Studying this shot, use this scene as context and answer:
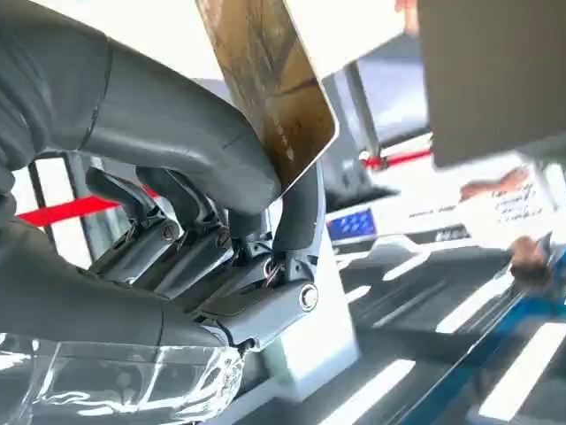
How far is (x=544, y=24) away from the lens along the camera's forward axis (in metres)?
0.25

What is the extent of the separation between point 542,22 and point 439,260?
8.64 m

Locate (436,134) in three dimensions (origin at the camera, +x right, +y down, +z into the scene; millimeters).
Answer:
(121, -62, 301)

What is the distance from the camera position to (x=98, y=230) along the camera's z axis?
3.28 meters

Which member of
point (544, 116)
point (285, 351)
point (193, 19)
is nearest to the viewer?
point (544, 116)

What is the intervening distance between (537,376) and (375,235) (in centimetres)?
661.4

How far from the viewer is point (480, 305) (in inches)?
179.20

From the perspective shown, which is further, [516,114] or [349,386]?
[349,386]

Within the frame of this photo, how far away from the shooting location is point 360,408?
10.016 feet

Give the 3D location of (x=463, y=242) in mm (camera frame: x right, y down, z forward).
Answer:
(3731, 612, 7869)

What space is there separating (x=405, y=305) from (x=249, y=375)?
353.6cm

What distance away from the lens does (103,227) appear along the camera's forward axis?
3.27m

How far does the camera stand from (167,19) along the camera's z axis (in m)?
0.43

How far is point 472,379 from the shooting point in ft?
10.47

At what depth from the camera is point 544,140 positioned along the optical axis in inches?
9.65

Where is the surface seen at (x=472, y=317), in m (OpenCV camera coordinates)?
(2.215, 1.225, 4.439)

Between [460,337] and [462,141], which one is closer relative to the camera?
[462,141]

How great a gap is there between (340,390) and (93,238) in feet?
9.21

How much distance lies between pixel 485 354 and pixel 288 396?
188.3 cm

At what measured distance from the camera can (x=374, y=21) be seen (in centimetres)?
57.2

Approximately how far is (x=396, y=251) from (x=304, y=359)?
5796 millimetres

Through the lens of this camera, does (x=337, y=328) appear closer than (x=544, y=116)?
No

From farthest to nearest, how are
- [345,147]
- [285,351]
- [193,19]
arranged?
1. [285,351]
2. [345,147]
3. [193,19]
